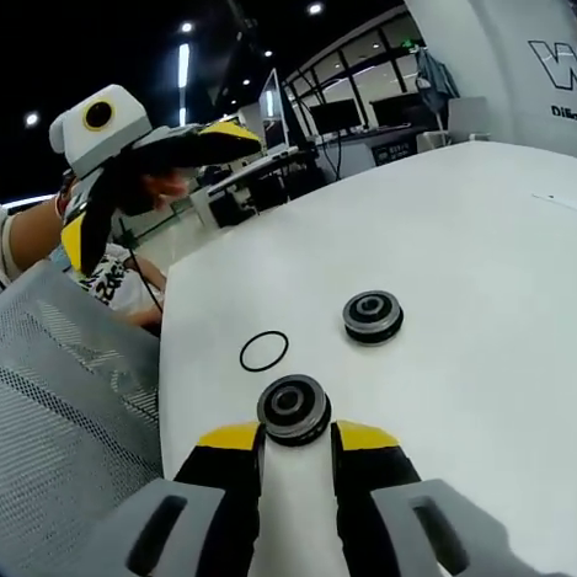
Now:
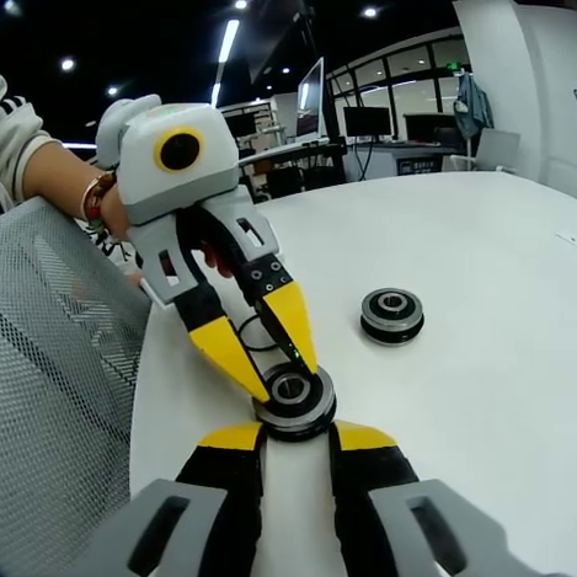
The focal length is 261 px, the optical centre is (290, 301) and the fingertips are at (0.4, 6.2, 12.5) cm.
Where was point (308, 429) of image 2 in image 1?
[305, 434]
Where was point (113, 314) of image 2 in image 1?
[126, 357]
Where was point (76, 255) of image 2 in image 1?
[80, 310]
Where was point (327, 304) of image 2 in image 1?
[313, 316]
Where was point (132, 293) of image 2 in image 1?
[139, 334]
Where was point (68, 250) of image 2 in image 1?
[71, 307]
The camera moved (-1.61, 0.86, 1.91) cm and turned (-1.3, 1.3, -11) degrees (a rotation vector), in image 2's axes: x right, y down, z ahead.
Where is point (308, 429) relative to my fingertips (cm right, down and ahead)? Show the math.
Same point in image 1: (305, 434)
Lens distortion: too large to triangulate
Depth by eye: about 11.1 cm
Right of the camera: about 0.8 cm
Down from the camera: about 6.0 cm
From the fingertips = (right, down, depth) - fingertips = (0.8, 6.0, 11.1) - (0.4, 6.2, 12.5) = (0.4, -0.2, -1.4) cm
Would closing now pinch that exact spot? yes
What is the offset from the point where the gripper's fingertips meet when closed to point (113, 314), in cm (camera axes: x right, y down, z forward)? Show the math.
Same point in image 1: (126, 357)
Lens distortion: too large to triangulate
Depth by eye: about 21.8 cm
Right of the camera: about -17.7 cm
Down from the camera: about 1.3 cm
From the fingertips = (right, down, depth) - fingertips = (-17.7, 1.3, 21.8) - (0.4, 6.2, 12.5) = (-18.1, -4.9, 9.3) cm
Would closing now pinch that exact spot? no
